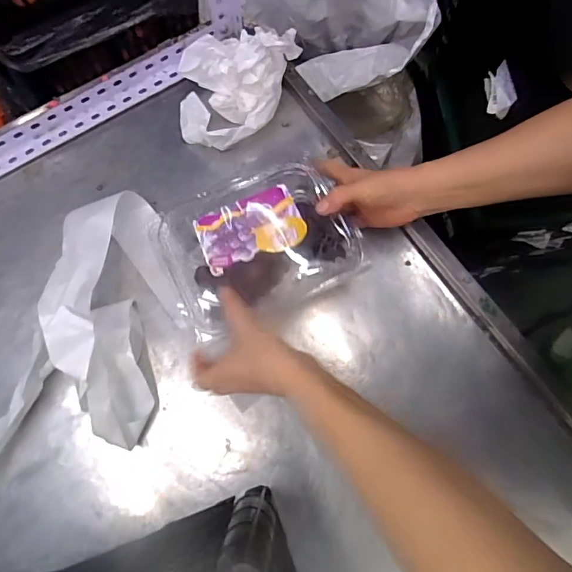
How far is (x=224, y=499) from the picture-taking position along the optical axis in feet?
1.659

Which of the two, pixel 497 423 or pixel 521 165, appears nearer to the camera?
pixel 521 165

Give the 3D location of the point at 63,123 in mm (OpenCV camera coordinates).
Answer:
(-302, -221, 597)

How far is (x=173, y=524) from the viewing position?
0.489 m

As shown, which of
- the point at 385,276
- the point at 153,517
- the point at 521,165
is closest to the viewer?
the point at 521,165

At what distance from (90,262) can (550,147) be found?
454 mm

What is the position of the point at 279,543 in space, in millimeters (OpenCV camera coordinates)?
(-8, 250, 477)

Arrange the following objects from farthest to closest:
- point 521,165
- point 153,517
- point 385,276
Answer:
point 385,276 > point 153,517 > point 521,165

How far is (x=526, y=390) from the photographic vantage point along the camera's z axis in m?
0.518

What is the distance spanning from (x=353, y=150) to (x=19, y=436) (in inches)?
20.22

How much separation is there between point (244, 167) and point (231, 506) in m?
0.401

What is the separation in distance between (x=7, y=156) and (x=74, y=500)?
0.429m

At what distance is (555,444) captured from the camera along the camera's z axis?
52.0 centimetres

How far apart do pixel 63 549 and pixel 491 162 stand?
1.886 ft

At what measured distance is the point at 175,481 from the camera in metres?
0.511

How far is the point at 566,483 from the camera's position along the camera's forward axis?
533 millimetres

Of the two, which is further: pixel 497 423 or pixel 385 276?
pixel 385 276

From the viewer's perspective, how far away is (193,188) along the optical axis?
23.44 inches

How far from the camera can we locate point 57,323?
442 millimetres

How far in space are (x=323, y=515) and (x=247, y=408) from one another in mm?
130

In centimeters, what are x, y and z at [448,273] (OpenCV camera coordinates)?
(18.6, -1.7, 54.7)

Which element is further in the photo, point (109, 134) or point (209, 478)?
point (109, 134)

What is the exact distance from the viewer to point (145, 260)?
21.90 inches
